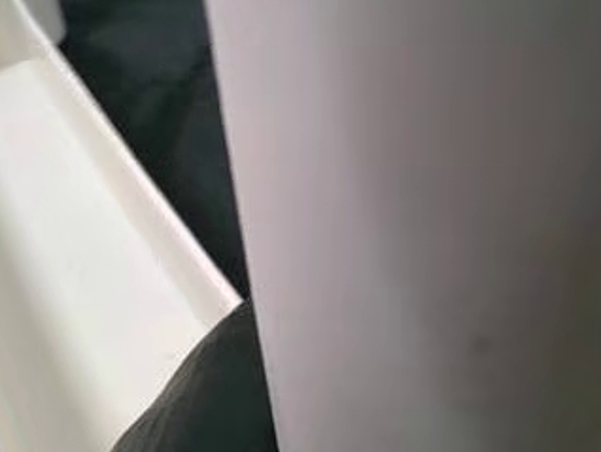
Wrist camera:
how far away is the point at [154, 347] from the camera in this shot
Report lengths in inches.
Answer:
8.9in
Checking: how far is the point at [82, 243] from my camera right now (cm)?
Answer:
26.8cm
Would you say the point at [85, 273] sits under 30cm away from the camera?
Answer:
yes
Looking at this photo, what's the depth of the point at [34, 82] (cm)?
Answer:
35.7cm
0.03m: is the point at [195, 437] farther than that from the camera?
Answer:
yes
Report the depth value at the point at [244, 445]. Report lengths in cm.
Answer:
6.3cm
